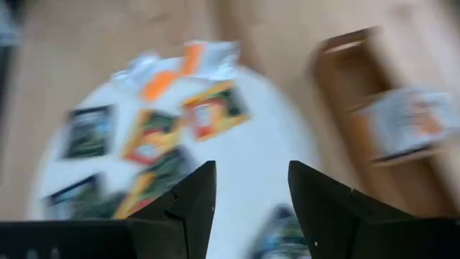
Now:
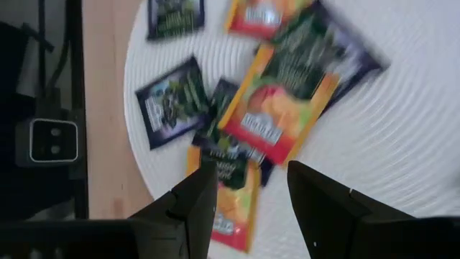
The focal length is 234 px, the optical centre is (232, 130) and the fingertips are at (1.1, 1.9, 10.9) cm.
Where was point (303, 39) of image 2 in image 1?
[172, 169]
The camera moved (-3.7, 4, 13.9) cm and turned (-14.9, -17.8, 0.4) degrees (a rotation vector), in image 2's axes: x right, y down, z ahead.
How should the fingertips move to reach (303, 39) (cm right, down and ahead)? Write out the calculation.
Same point in image 1: (172, 169)
Lens distortion: small
Without the rotation = (172, 169) rotated by (14.9, 17.8, -0.4) degrees = (247, 107)
Disparity in y = 107 − 39 = 68 px
Pixels from centre = 107 − 130 = -23 px
Depth = (focal length × move down − pixels from centre × move ahead) / disparity = (234 × 4 − (-23) × 13.9) / 68 = (936 − (-319.7)) / 68 = 1255.7 / 68 = 18.5 cm
Right of the camera = (x − centre x) × depth / focal length = (303 − 232) × 18.5 / 234 = 5.6 cm
Down from the camera = (y − centre y) × depth / focal length = (39 − 130) × 18.5 / 234 = -7.2 cm
From the fingertips = (right, down, depth) − fingertips = (5.6, -7.2, 18.5) − (1.1, 1.9, 10.9) = (4.5, -9.1, 7.6) cm
Is that point where the fingertips would close? no
